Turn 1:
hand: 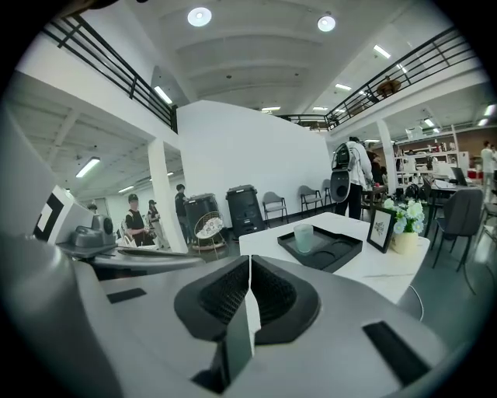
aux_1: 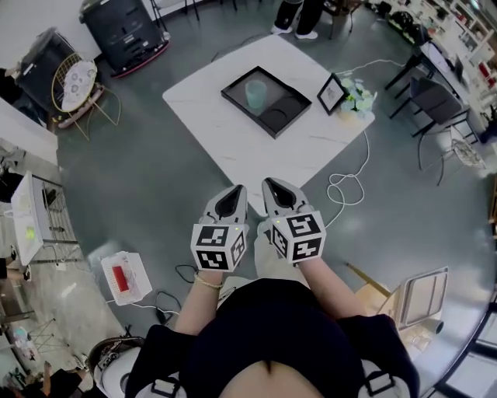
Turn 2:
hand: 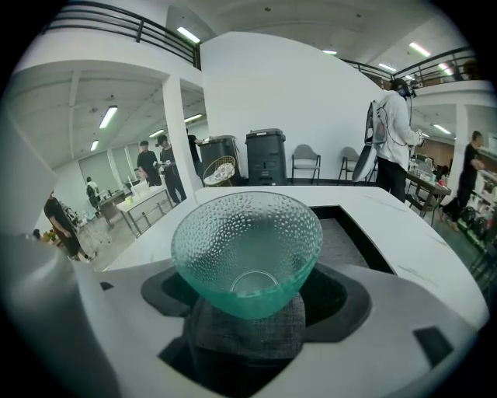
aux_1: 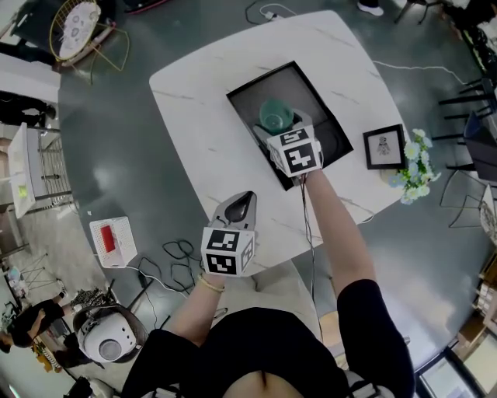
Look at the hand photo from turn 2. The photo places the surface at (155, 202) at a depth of one hundred forty-four centimetres.
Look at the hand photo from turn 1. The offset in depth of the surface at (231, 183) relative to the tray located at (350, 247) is two hundred fifty-one centimetres.
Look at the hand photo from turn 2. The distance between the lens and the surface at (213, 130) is two hundred forty-one centimetres.
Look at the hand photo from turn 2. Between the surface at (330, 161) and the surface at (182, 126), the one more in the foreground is the surface at (182, 126).
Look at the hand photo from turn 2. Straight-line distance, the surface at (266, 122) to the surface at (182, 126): one hundred fifty-seven centimetres.
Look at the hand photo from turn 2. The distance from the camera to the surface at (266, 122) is two hundred seven centimetres.
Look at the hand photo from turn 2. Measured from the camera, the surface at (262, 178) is one hundred eighty-one centimetres away.
